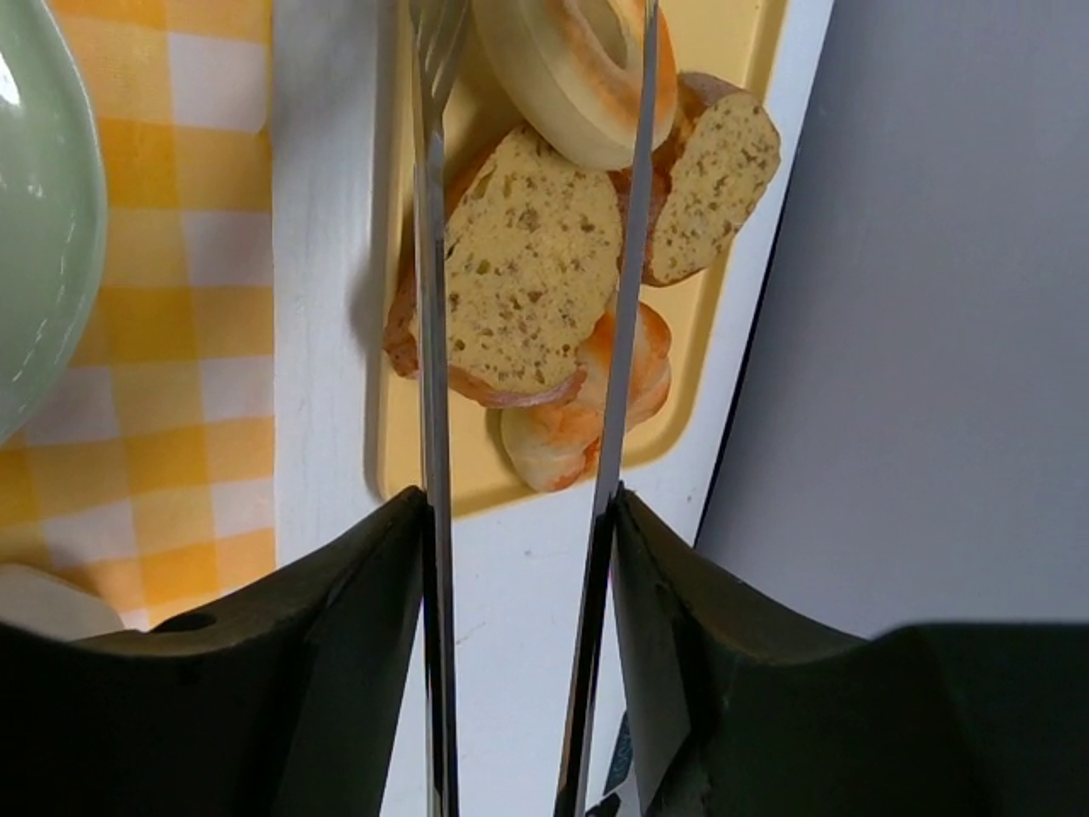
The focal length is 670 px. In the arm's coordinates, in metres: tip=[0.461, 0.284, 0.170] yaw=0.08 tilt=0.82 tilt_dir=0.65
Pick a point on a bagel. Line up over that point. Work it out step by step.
Bagel: at (579, 60)
Where the gripper would land: (279, 334)
Error right in the picture ≈ 0.098 m
Error up in the picture ≈ 0.087 m
Picture right, in the arm's axes = (cos(yaw), sin(yaw)) = (cos(0.08), sin(0.08)) = (0.997, 0.080)
Picture up, in the arm's axes = (-sin(yaw), cos(yaw)) = (-0.080, 0.997)
Move = error right * picture right + error up * picture up = 0.098 * (0.997, 0.080) + 0.087 * (-0.080, 0.997) = (0.091, 0.095) m
Target = tip + move = (0.461, 0.284) + (0.091, 0.095) = (0.552, 0.379) m
Length of the move = sqrt(0.091^2 + 0.095^2) = 0.132 m
Lined up already (within 0.02 m)? 0.132 >= 0.02, so no
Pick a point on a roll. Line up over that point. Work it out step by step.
Roll: at (570, 417)
Where the gripper would land: (279, 334)
Error right in the picture ≈ 0.115 m
Error up in the picture ≈ -0.061 m
Picture right, in the arm's axes = (cos(yaw), sin(yaw)) = (cos(0.08), sin(0.08)) = (0.997, 0.080)
Picture up, in the arm's axes = (-sin(yaw), cos(yaw)) = (-0.080, 0.997)
Move = error right * picture right + error up * picture up = 0.115 * (0.997, 0.080) + (-0.061) * (-0.080, 0.997) = (0.120, -0.052) m
Target = tip + move = (0.461, 0.284) + (0.120, -0.052) = (0.581, 0.232) m
Length of the move = sqrt(0.120^2 + (-0.052)^2) = 0.131 m
Lined up already (within 0.02 m)? 0.131 >= 0.02, so no
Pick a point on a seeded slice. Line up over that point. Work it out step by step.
Seeded slice: at (519, 264)
Where the gripper would land: (279, 334)
Error right in the picture ≈ 0.088 m
Error up in the picture ≈ 0.015 m
Picture right, in the arm's axes = (cos(yaw), sin(yaw)) = (cos(0.08), sin(0.08)) = (0.997, 0.080)
Picture up, in the arm's axes = (-sin(yaw), cos(yaw)) = (-0.080, 0.997)
Move = error right * picture right + error up * picture up = 0.088 * (0.997, 0.080) + 0.015 * (-0.080, 0.997) = (0.087, 0.022) m
Target = tip + move = (0.461, 0.284) + (0.087, 0.022) = (0.548, 0.306) m
Length of the move = sqrt(0.087^2 + 0.022^2) = 0.090 m
Lined up already (within 0.02 m)? 0.090 >= 0.02, so no
